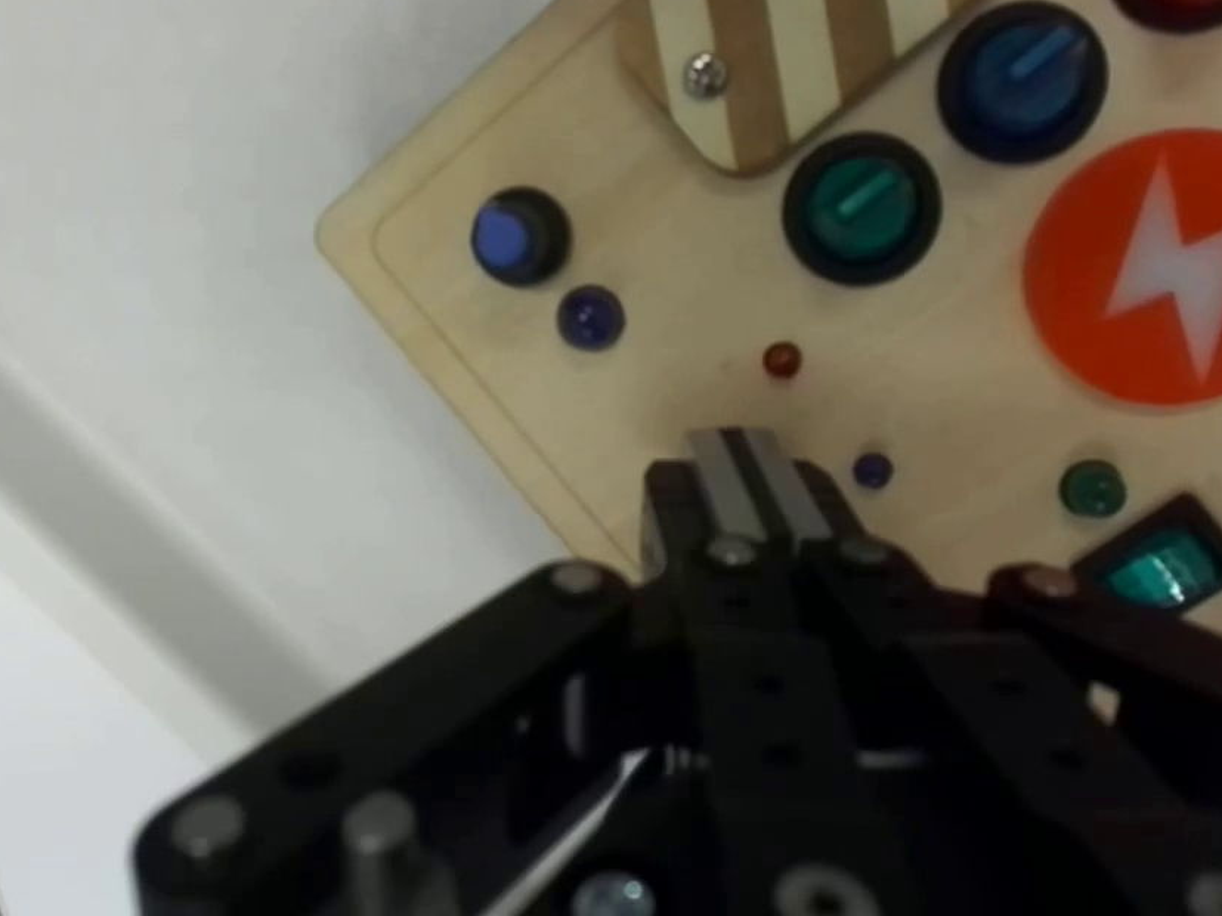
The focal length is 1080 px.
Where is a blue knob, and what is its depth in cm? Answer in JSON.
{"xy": [1021, 84], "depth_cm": 14.6}
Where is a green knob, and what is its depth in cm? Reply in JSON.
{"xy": [860, 212], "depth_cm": 15.0}
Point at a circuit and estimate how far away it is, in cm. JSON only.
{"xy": [977, 310], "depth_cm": 15.4}
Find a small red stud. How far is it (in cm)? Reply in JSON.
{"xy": [782, 361], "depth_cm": 16.0}
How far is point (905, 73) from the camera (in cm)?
15.1
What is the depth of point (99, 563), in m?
0.211
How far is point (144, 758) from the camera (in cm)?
24.0
